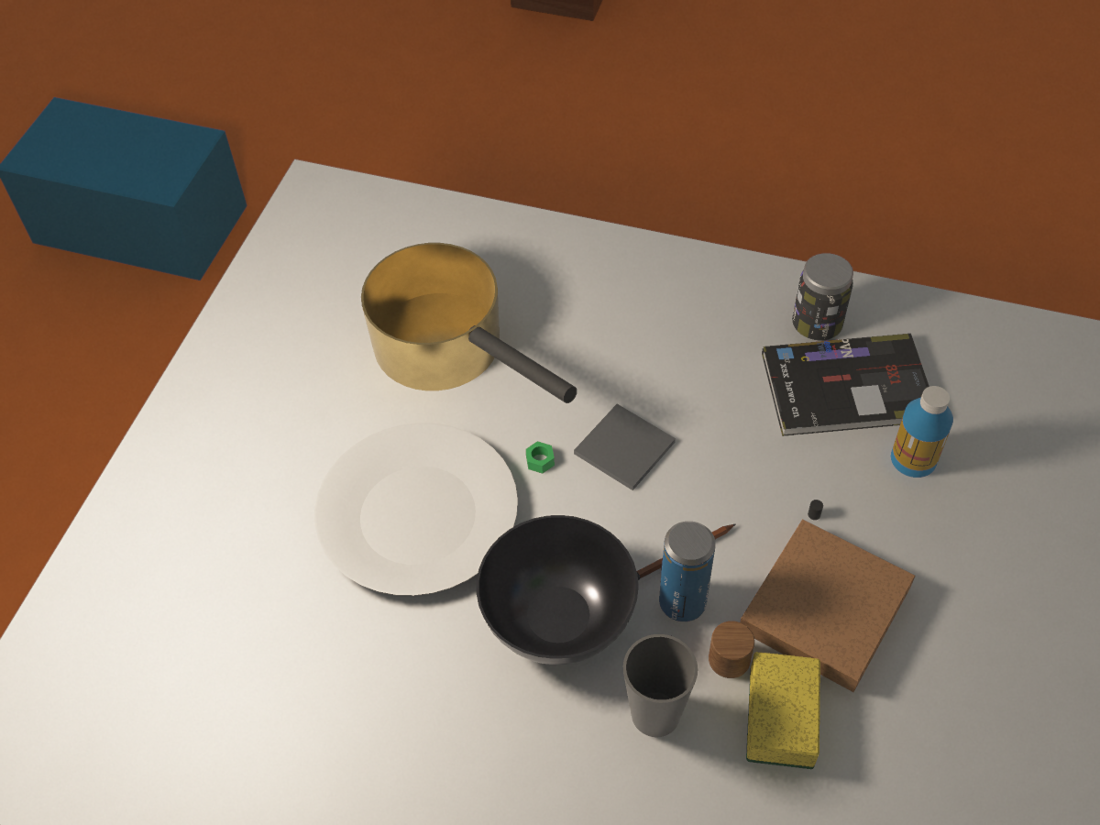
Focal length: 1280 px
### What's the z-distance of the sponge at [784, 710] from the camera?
4.3 feet

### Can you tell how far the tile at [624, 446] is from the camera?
5.1 feet

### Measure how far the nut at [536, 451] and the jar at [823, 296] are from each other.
1.3 feet

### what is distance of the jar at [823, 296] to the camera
5.2 feet

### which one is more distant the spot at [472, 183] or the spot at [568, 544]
the spot at [472, 183]

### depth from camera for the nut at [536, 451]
5.1 feet

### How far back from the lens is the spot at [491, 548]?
4.6 feet

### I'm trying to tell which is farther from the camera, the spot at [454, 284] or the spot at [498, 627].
the spot at [454, 284]

